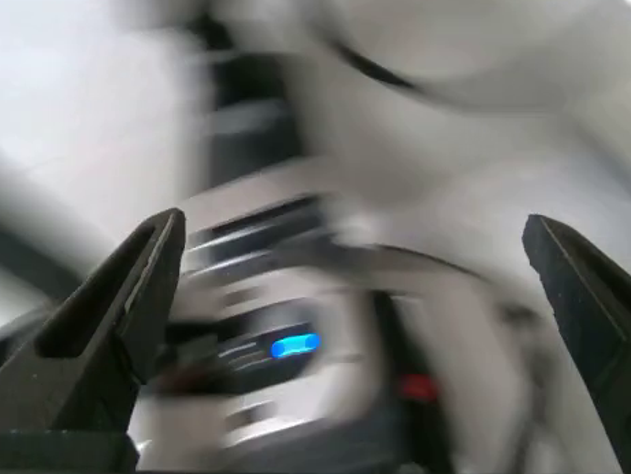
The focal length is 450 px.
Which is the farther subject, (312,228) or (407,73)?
(407,73)

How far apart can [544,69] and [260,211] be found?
2.008 ft

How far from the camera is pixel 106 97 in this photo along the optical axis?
0.658m

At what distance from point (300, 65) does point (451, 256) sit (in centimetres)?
38.5

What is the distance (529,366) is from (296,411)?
365mm

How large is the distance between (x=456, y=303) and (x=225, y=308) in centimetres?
37.1

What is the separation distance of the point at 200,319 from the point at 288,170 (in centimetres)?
18.0

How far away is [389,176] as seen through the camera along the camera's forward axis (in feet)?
2.682

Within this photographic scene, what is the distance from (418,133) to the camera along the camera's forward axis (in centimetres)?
83.6

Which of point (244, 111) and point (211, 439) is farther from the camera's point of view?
point (244, 111)

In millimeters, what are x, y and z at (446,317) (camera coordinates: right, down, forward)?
(187, 114, 632)

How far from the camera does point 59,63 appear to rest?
610mm

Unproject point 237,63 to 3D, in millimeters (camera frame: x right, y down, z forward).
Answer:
(-88, -195, 501)

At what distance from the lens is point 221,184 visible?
1.628 ft

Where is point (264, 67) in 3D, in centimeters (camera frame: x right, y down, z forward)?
(-5.8, -19.4, 50.9)

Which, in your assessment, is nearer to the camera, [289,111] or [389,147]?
[289,111]

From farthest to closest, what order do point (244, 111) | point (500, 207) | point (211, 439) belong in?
1. point (500, 207)
2. point (244, 111)
3. point (211, 439)

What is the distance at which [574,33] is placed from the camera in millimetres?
720

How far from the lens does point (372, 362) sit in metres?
0.357

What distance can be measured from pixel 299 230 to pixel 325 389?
15.7cm

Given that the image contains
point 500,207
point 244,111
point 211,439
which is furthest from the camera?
point 500,207

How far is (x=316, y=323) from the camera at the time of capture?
1.220 feet

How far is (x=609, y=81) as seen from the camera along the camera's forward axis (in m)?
0.725
